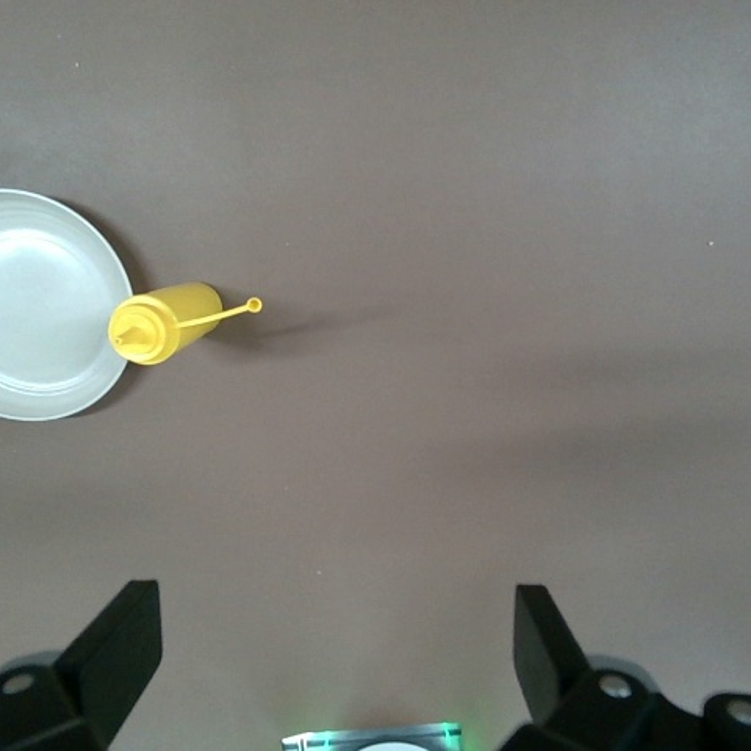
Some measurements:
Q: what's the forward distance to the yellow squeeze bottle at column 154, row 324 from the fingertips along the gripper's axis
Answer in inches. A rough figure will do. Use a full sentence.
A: The axial distance from the jaws to the yellow squeeze bottle at column 154, row 324 is 10 inches.
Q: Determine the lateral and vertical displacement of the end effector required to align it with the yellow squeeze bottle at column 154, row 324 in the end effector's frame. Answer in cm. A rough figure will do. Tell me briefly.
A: The gripper should go 14 centimetres left and 7 centimetres up.
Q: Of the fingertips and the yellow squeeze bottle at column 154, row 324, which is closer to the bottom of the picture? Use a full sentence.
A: The fingertips are nearer the bottom of the picture than the yellow squeeze bottle at column 154, row 324.
